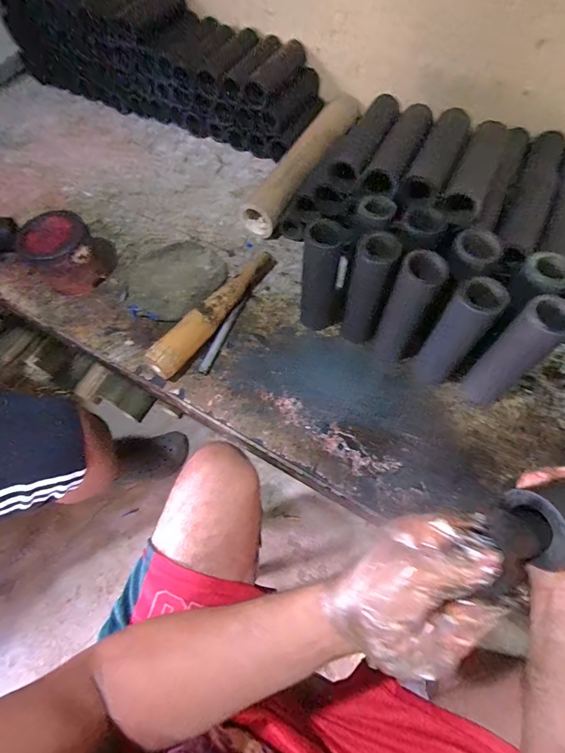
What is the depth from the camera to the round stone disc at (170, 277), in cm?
64.4
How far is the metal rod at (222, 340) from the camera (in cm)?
59.2
